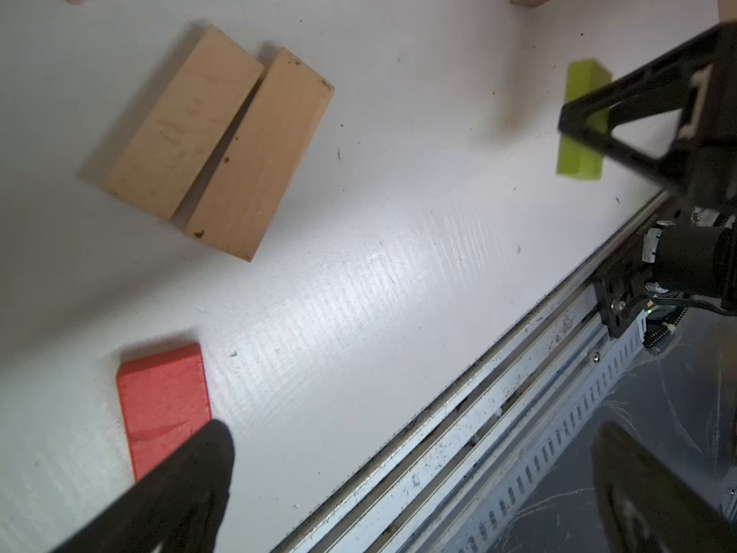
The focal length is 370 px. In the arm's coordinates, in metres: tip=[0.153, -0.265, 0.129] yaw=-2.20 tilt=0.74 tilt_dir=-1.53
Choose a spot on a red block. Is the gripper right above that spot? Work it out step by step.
Red block: at (164, 400)
Where the gripper would land: (285, 332)
Error right in the picture ≈ -0.051 m
Error up in the picture ≈ -0.015 m
Picture right, in the arm's axes = (cos(yaw), sin(yaw)) = (cos(-2.20), sin(-2.20)) = (-0.589, -0.808)
Picture up, in the arm's axes = (-sin(yaw), cos(yaw)) = (0.808, -0.589)
Move = error right * picture right + error up * picture up = -0.051 * (-0.589, -0.808) + (-0.015) * (0.808, -0.589) = (0.018, 0.050) m
New position = tip + move = (0.153, -0.265) + (0.018, 0.050) = (0.171, -0.215) m
Distance to move = sqrt(0.018^2 + 0.050^2) = 0.053 m
Lined up (within 0.02 m)? 0.053 >= 0.02, so no
